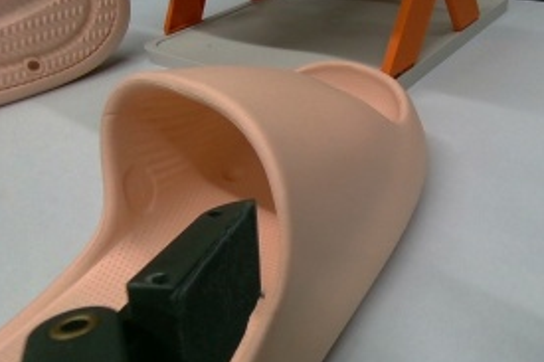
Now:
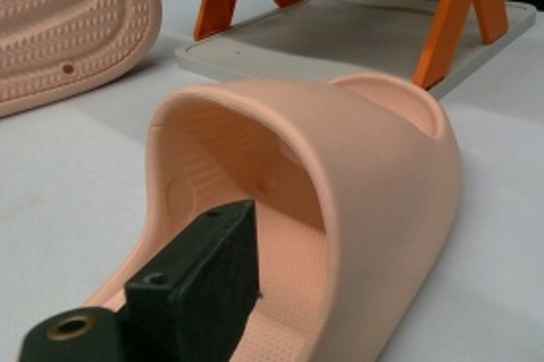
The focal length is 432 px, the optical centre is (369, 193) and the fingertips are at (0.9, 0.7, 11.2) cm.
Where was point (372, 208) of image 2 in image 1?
[327, 190]
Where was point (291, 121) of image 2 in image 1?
[239, 104]
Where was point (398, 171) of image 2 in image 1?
[355, 154]
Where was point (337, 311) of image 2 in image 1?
[291, 292]
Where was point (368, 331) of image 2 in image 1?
[328, 311]
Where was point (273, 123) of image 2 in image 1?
[221, 106]
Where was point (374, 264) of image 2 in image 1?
[331, 245]
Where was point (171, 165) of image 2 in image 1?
[127, 155]
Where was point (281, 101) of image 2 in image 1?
[235, 87]
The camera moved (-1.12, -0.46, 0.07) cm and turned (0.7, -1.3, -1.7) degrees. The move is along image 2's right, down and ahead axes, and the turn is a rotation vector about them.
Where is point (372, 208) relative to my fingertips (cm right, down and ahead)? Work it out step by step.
In image 1: (327, 190)
Lens distortion: small
Without the rotation = (327, 190) rotated by (-0.7, 1.3, 1.7) degrees = (337, 194)
Disparity in x = 337 - 372 = -35 px
Pixels from centre = 337 - 369 = -32 px
Depth = (focal length * move right - pixels from centre * move ahead) / disparity = (432 * (-1.12) - (-32) * 0.07) / (-35) = (-483.84 - (-2.24)) / (-35) = -481.6 / (-35) = 13.8 cm
Right of the camera = (x - centre x) * depth / focal length = (372 - 369) * 13.8 / 432 = 0.1 cm
Down from the camera = (y - centre y) * depth / focal length = (208 - 193) * 13.8 / 432 = 0.5 cm
From the fingertips = (right, down, depth) - fingertips = (0.1, 0.5, 13.8) - (0.9, 0.7, 11.2) = (-0.8, -0.2, 2.6) cm
Between the fingers? no
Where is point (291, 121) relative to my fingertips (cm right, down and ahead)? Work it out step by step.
In image 1: (239, 104)
Lens distortion: small
Without the rotation = (239, 104) rotated by (-0.7, 1.3, 1.7) degrees = (253, 106)
Disparity in x = 253 - 291 = -38 px
Pixels from centre = 253 - 369 = -116 px
Depth = (focal length * move right - pixels from centre * move ahead) / disparity = (432 * (-1.12) - (-116) * 0.07) / (-38) = (-483.84 - (-8.12)) / (-38) = -475.72 / (-38) = 12.5 cm
Right of the camera = (x - centre x) * depth / focal length = (291 - 369) * 12.5 / 432 = -2.3 cm
Down from the camera = (y - centre y) * depth / focal length = (121 - 193) * 12.5 / 432 = -2.1 cm
From the fingertips = (right, down, depth) - fingertips = (-2.3, -2.1, 12.5) - (0.9, 0.7, 11.2) = (-3.2, -2.8, 1.3) cm
Between the fingers? no
